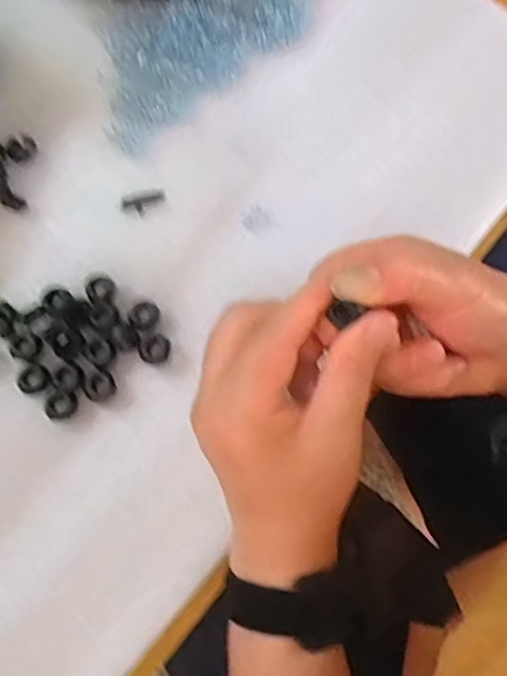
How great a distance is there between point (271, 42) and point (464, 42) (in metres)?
0.123

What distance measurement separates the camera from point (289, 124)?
0.406 meters

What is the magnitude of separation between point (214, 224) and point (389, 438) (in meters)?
0.240

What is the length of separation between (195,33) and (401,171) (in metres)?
0.155

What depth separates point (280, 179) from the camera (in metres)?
0.395

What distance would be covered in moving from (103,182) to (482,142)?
9.24 inches

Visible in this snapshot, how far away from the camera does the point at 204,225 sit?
38.8 cm

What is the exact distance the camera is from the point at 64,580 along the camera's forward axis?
33.9 centimetres

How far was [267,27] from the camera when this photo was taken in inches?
16.39

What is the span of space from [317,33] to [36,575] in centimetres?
36.4

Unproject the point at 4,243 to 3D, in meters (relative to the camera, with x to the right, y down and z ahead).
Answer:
(-0.146, -0.056, 0.384)

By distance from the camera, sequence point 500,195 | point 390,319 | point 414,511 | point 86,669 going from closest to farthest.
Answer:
point 390,319 → point 86,669 → point 500,195 → point 414,511

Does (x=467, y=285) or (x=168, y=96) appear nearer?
(x=467, y=285)

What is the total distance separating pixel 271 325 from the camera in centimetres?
29.3

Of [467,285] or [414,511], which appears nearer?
[467,285]

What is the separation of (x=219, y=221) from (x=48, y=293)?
0.350 ft

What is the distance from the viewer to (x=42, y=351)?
362 mm

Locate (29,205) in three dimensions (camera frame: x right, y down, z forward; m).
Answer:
(-0.134, -0.079, 0.391)

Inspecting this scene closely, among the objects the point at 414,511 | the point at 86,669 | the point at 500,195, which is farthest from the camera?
the point at 414,511

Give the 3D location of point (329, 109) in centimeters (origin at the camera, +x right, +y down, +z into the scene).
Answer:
(4.8, -14.4, 41.2)

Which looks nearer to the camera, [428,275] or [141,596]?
[428,275]

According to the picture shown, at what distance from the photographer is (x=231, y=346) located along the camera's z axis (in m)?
0.294

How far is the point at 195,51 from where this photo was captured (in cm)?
40.8
